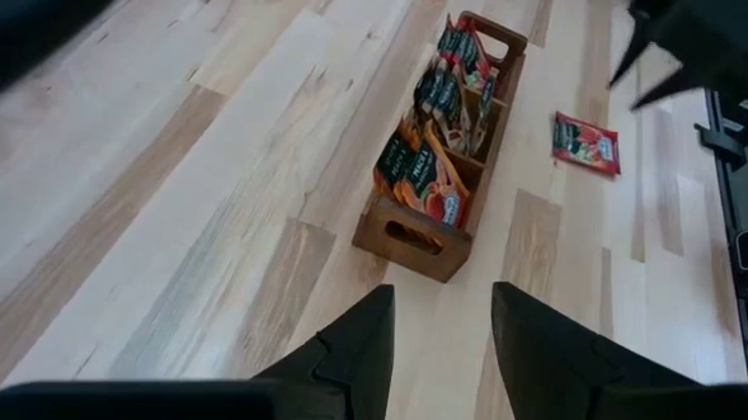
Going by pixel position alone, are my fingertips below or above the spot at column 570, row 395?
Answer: above
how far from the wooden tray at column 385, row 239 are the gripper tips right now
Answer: 182 millimeters
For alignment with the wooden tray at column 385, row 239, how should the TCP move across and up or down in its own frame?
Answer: 27 millimeters left, 48 millimeters down
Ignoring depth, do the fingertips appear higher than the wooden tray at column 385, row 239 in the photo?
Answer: no
